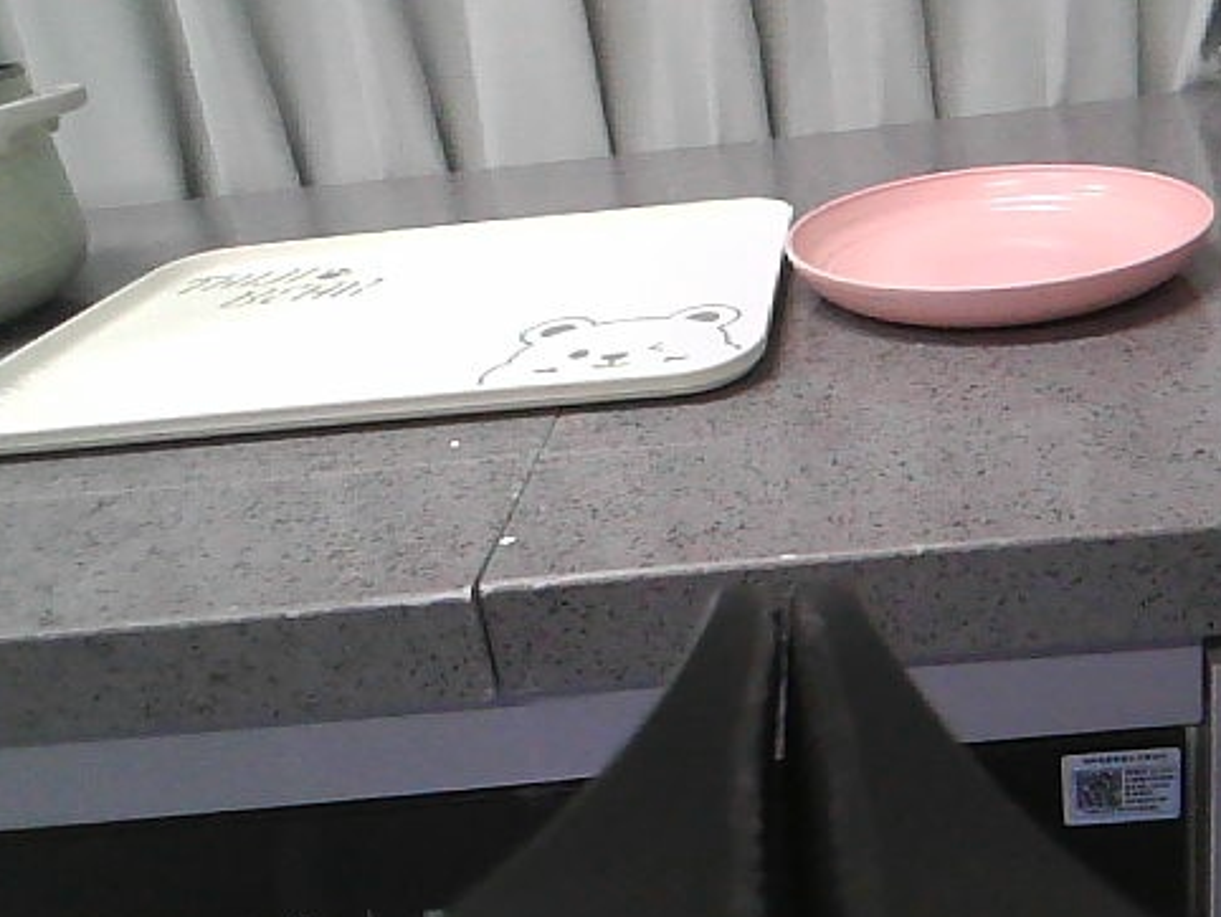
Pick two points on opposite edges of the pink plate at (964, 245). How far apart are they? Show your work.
Real size ≈ 19.0 cm
Edge pixels: (789, 245), (1194, 245)
Apparent size = 1194 - 789 = 405 px
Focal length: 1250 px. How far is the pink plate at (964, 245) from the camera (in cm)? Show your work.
Depth = focal length × real size / apparent size = 1250 × 19.0 / 405 = 58.6 cm
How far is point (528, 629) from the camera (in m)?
0.395
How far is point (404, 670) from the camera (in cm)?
39.9
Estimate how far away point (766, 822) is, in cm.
8.4
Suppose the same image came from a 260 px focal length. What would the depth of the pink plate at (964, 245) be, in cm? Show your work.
Depth = focal length × real size / apparent size = 260 × 19.0 / 405 = 12.2 cm
